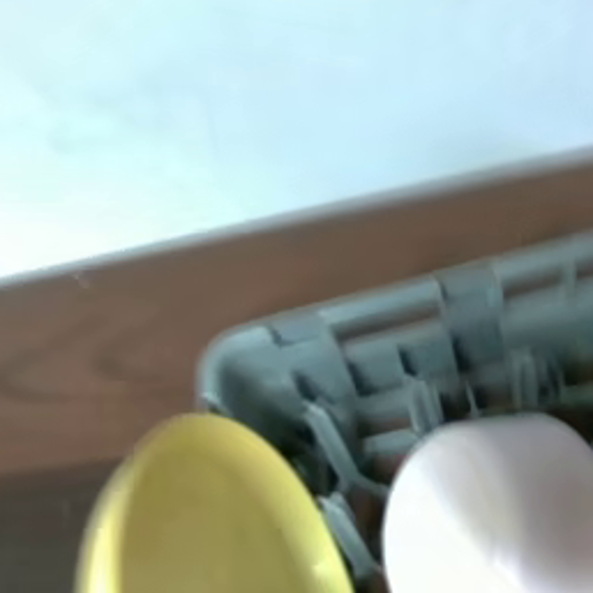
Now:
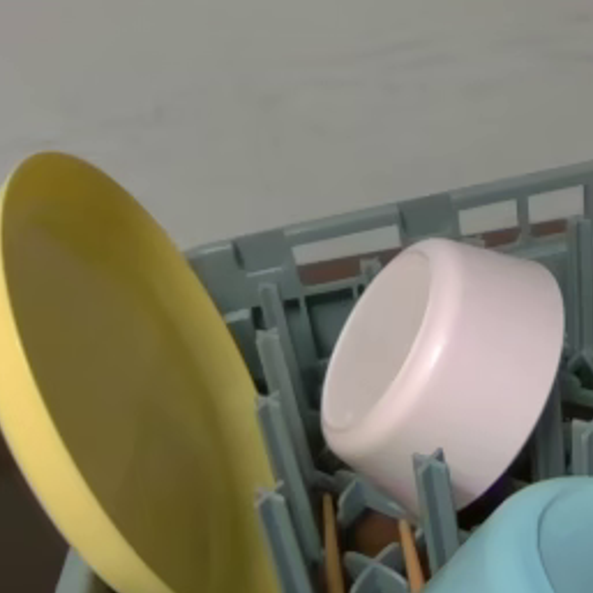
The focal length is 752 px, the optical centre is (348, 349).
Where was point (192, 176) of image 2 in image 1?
[192, 141]
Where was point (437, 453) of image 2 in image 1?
out of view
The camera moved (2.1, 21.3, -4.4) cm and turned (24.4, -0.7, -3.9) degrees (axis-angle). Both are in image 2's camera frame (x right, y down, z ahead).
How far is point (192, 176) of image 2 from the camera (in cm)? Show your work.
Match in image 1: (192, 141)
Lens distortion: small
With the camera's turn undone = (192, 141) rotated by (-24.4, 0.7, 3.9) degrees = (209, 458)
Shift in y = 458 - 176 = 282 px
Pixels from centre = 458 - 349 = 109 px
Depth = (focal length * move down - pixels from centre * move ahead) / shift = (752 * 21.3 - 109 * (-4.4)) / 282 = (16017.6 - (-479.6)) / 282 = 16497.2 / 282 = 58.5 cm
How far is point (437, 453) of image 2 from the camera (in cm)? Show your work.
Match in image 1: out of view, so can't triangulate
Estimated depth ~ 26.3 cm
